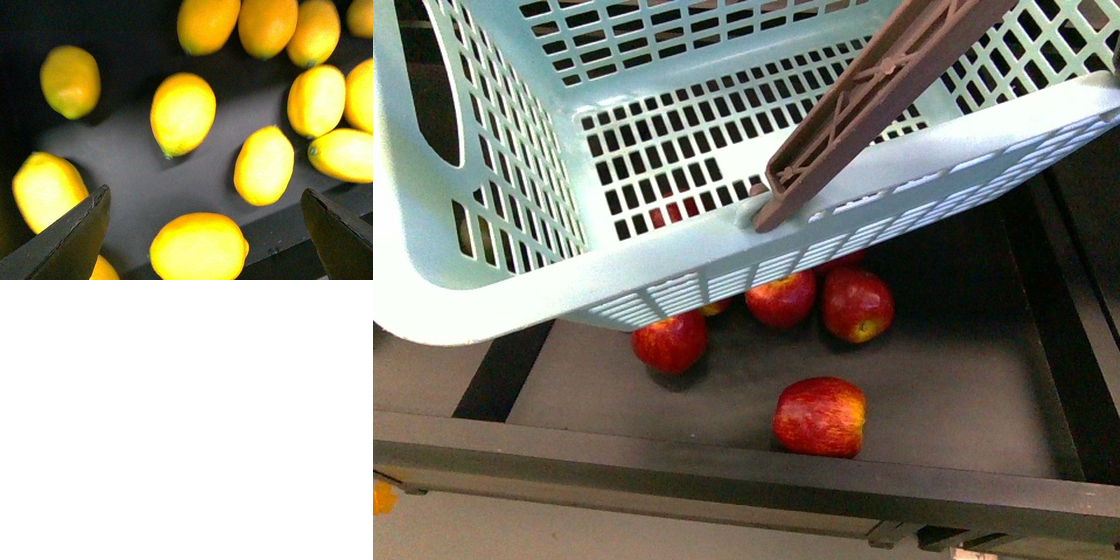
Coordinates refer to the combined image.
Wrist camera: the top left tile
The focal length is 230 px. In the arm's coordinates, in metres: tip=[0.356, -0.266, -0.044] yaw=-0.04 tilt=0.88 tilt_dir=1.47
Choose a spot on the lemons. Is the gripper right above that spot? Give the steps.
Lemons: pixel (181, 113)
Where the gripper would land: (181, 213)
Error right in the picture ≈ -0.006 m
Error up in the picture ≈ 0.080 m
Picture right, in the arm's axes = (cos(yaw), sin(yaw)) = (cos(-0.04), sin(-0.04)) = (0.999, -0.040)
Picture up, in the arm's axes = (-sin(yaw), cos(yaw)) = (0.040, 0.999)
Move = error right * picture right + error up * picture up = -0.006 * (0.999, -0.040) + 0.080 * (0.040, 0.999) = (-0.003, 0.080) m
Target = tip + move = (0.356, -0.266) + (-0.003, 0.080) = (0.353, -0.186) m
Distance to move = sqrt((-0.003)^2 + 0.080^2) = 0.080 m
Lined up (within 0.02 m)? 0.080 >= 0.02, so no
